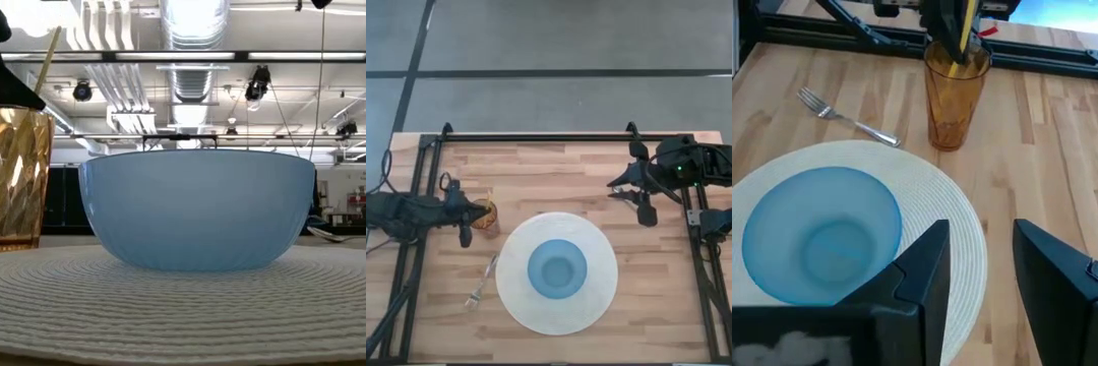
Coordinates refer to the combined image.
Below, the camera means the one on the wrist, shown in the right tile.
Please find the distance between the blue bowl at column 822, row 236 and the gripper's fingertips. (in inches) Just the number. 15.0
